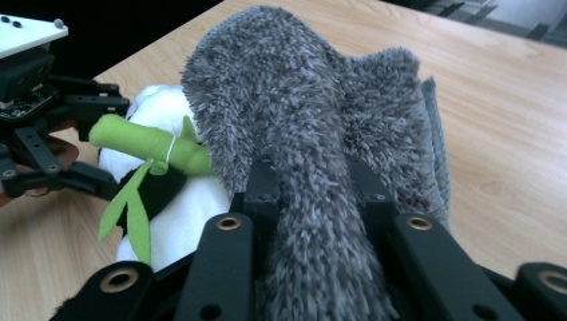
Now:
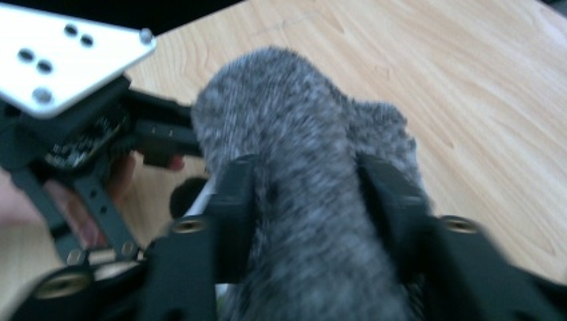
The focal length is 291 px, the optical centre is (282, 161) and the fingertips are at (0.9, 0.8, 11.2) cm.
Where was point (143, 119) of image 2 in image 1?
[70, 94]
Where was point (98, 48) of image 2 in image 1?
[24, 29]
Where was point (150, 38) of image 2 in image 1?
[62, 24]
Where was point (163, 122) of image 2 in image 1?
[87, 95]
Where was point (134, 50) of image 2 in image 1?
[50, 31]
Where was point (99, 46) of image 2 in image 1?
[25, 28]
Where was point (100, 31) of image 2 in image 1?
[26, 20]
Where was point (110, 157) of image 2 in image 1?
[47, 120]
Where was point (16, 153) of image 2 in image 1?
out of view
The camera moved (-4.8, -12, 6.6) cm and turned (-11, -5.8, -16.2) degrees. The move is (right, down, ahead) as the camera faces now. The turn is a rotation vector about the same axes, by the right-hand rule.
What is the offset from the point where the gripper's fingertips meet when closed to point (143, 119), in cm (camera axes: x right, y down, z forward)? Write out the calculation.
In image 1: (70, 94)
Lens distortion: small
With the camera's turn undone = (70, 94) rotated by (11, 5.8, 16.2) degrees = (131, -16)
Shift in y = -16 - 119 = -135 px
Pixels from centre = -16 - 161 = -177 px
Depth = (focal length * move down - pixels from centre * move ahead) / shift = (291 * (-12) - (-177) * 6.6) / (-135) = (-3492 - (-1168.2)) / (-135) = -2323.8 / (-135) = 17.2 cm
Right of the camera = (x - centre x) * depth / focal length = (143 - 282) * 17.2 / 291 = -8.2 cm
Down from the camera = (y - centre y) * depth / focal length = (119 - 161) * 17.2 / 291 = -2.5 cm
Offset = (right, down, depth) - fingertips = (-8.2, -2.5, 17.2) - (0.9, 0.8, 11.2) = (-9.1, -3.3, 6.0) cm
Between the fingers? no
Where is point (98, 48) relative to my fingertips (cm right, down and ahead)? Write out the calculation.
In image 1: (24, 29)
Lens distortion: small
With the camera's turn undone = (24, 29) rotated by (11, 5.8, 16.2) degrees = (98, -101)
Shift in y = -101 - 48 = -149 px
Pixels from centre = -101 - 161 = -262 px
Depth = (focal length * move down - pixels from centre * move ahead) / shift = (291 * (-12) - (-262) * 6.6) / (-149) = (-3492 - (-1729.2)) / (-149) = -1762.8 / (-149) = 11.8 cm
Right of the camera = (x - centre x) * depth / focal length = (98 - 282) * 11.8 / 291 = -7.5 cm
Down from the camera = (y - centre y) * depth / focal length = (48 - 161) * 11.8 / 291 = -4.6 cm
Offset = (right, down, depth) - fingertips = (-7.5, -4.6, 11.8) - (0.9, 0.8, 11.2) = (-8.4, -5.4, 0.6) cm
Between the fingers? no
